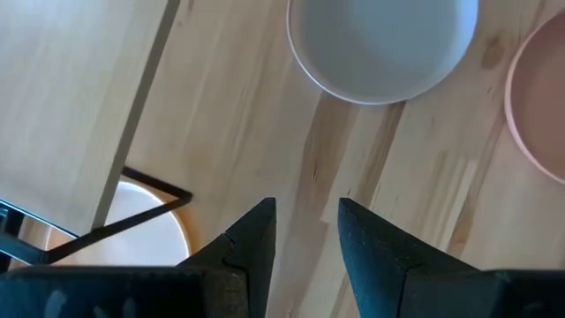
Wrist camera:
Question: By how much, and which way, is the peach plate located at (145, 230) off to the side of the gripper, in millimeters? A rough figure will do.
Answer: left by 181

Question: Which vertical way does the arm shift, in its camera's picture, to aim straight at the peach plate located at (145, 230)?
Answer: down

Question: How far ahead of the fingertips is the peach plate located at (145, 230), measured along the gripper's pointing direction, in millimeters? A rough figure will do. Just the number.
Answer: 199

